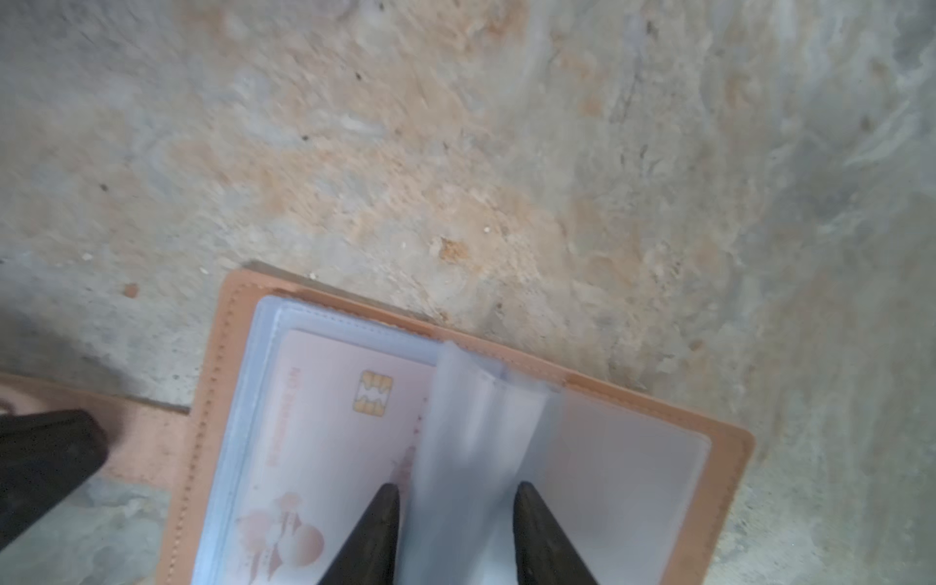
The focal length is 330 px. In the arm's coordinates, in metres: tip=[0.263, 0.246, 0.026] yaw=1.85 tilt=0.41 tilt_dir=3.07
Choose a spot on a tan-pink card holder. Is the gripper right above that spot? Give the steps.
Tan-pink card holder: pixel (218, 405)
Spot straight below the gripper: (449, 470)
Gap right in the image ≈ -0.068 m
Gap up in the image ≈ 0.024 m
Image right, in the arm's axes = (cos(yaw), sin(yaw)) = (cos(1.85), sin(1.85)) = (-0.276, 0.961)
Image up, in the arm's axes = (-sin(yaw), cos(yaw)) = (-0.961, -0.276)
Move = gap right · image right + gap up · image up = -0.068 · (-0.276, 0.961) + 0.024 · (-0.961, -0.276) = (-0.004, -0.072) m
Target = tip + move = (0.263, 0.246) + (-0.004, -0.072) = (0.259, 0.174) m
Length of the move = √((-0.004)² + (-0.072)²) = 0.072 m
Lined up (within 0.02 m)? 0.072 ≥ 0.02, so no
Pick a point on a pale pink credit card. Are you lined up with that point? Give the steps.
Pale pink credit card: pixel (329, 445)
Spot straight below the gripper: (449, 470)
Gap right in the image ≈ -0.037 m
Gap up in the image ≈ 0.011 m
Image right, in the arm's axes = (cos(yaw), sin(yaw)) = (cos(1.85), sin(1.85)) = (-0.276, 0.961)
Image up, in the arm's axes = (-sin(yaw), cos(yaw)) = (-0.961, -0.276)
Move = gap right · image right + gap up · image up = -0.037 · (-0.276, 0.961) + 0.011 · (-0.961, -0.276) = (0.000, -0.039) m
Target = tip + move = (0.263, 0.246) + (0.000, -0.039) = (0.263, 0.207) m
Length of the move = √(0.000² + (-0.039)²) = 0.039 m
Lined up (within 0.02 m)? 0.039 ≥ 0.02, so no
